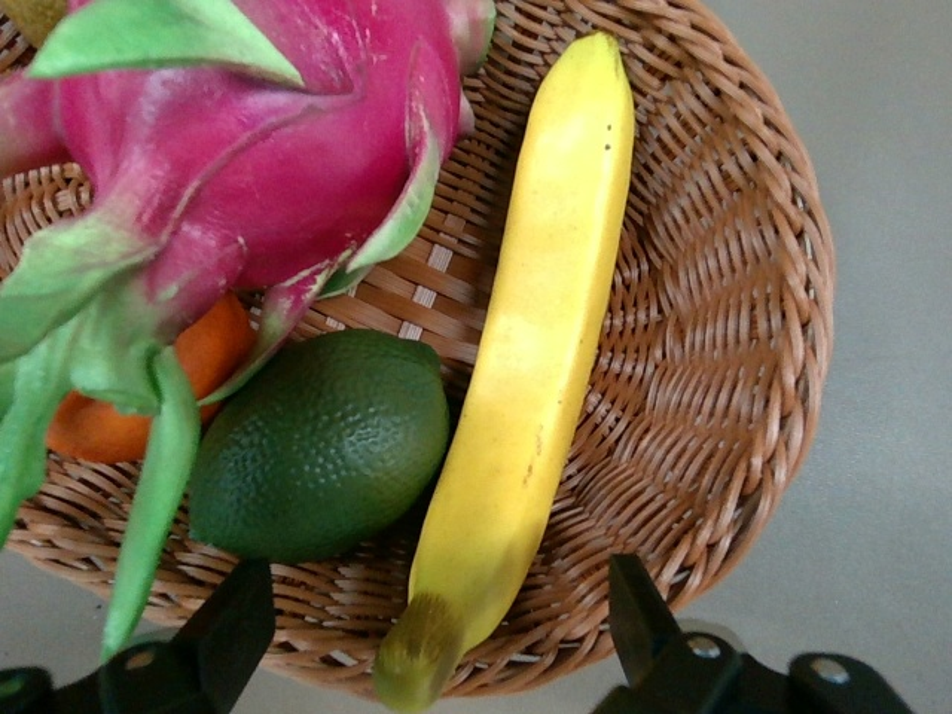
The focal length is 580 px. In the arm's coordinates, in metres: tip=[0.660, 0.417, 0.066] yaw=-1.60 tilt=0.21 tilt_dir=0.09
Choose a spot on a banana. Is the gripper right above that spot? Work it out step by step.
Banana: at (487, 513)
Spot straight below the gripper: (441, 568)
Error right in the image ≈ 0.014 m
Error up in the image ≈ 0.015 m
Image right, in the arm's axes = (cos(yaw), sin(yaw)) = (cos(-1.60), sin(-1.60)) = (-0.029, -1.000)
Image up, in the arm's axes = (-sin(yaw), cos(yaw)) = (1.000, -0.029)
Move = error right × image right + error up × image up = 0.014 × (-0.029, -1.000) + 0.015 × (1.000, -0.029) = (0.015, -0.014) m
Target = tip + move = (0.660, 0.417) + (0.015, -0.014) = (0.675, 0.403) m
Length of the move = √(0.015² + (-0.014)²) = 0.021 m
Lined up (within 0.02 m)? 0.021 ≥ 0.02, so no
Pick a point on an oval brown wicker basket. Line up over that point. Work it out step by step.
Oval brown wicker basket: at (699, 420)
Spot straight below the gripper: (441, 568)
Error right in the image ≈ 0.082 m
Error up in the image ≈ 0.040 m
Image right, in the arm's axes = (cos(yaw), sin(yaw)) = (cos(-1.60), sin(-1.60)) = (-0.029, -1.000)
Image up, in the arm's axes = (-sin(yaw), cos(yaw)) = (1.000, -0.029)
Move = error right × image right + error up × image up = 0.082 × (-0.029, -1.000) + 0.040 × (1.000, -0.029) = (0.038, -0.083) m
Target = tip + move = (0.660, 0.417) + (0.038, -0.083) = (0.698, 0.334) m
Length of the move = √(0.038² + (-0.083)²) = 0.091 m
Lined up to begin with (within 0.02 m)? 0.091 ≥ 0.02, so no
